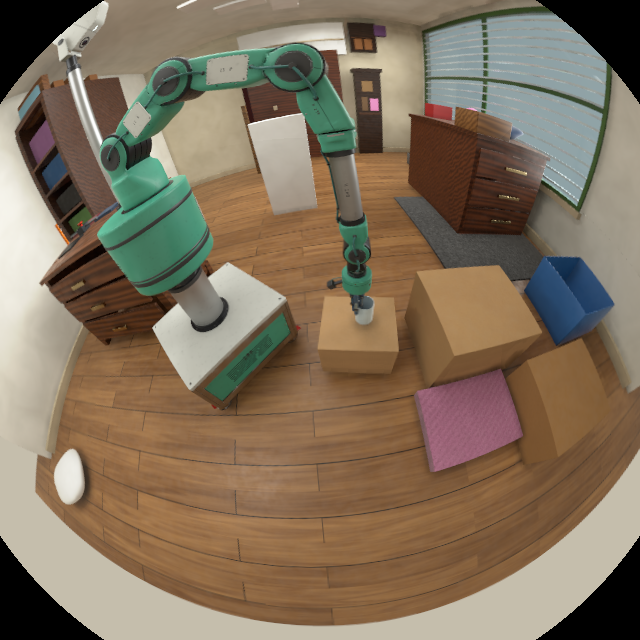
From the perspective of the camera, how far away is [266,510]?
0.719 m

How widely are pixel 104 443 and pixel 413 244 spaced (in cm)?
259.4

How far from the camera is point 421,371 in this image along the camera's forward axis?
1018 millimetres

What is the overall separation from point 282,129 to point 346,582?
8.755ft

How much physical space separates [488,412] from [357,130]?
4.335 meters

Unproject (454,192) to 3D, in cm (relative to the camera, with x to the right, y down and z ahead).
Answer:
(108.8, -103.1, 146.6)

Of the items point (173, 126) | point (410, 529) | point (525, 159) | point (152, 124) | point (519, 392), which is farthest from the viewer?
point (173, 126)

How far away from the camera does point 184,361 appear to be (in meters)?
0.825

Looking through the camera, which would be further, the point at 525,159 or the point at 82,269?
the point at 525,159

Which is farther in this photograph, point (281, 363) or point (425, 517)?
point (281, 363)

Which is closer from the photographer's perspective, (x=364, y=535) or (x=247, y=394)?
(x=364, y=535)

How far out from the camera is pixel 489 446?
69.6 centimetres

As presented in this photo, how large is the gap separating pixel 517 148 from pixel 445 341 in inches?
65.20

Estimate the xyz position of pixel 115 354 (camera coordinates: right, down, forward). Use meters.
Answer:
(-1.589, 0.268, 1.302)

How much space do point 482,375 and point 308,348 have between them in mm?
879

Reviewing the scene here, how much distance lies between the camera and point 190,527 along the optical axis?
0.647 metres

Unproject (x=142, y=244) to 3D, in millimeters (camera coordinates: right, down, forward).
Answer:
(-473, -201, 472)

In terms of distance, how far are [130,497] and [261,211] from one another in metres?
2.621

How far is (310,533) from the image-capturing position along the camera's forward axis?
2.128ft

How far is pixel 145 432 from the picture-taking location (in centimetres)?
94.4

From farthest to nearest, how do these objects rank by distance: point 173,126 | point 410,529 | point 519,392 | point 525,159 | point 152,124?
point 173,126 → point 525,159 → point 519,392 → point 410,529 → point 152,124

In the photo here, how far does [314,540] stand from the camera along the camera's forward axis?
2.059 feet

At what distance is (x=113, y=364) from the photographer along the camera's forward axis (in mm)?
1248
